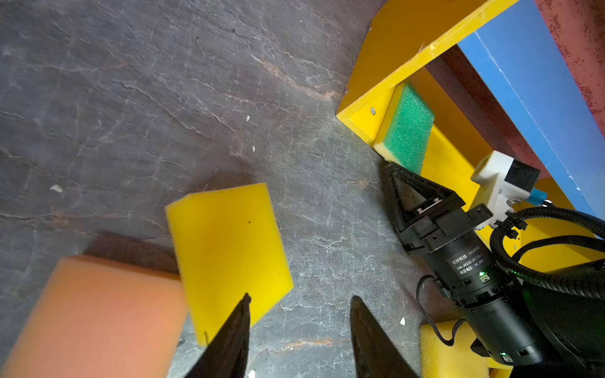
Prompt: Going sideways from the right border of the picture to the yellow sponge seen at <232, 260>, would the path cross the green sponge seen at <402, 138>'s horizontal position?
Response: yes

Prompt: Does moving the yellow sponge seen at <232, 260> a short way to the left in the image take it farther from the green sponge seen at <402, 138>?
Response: yes

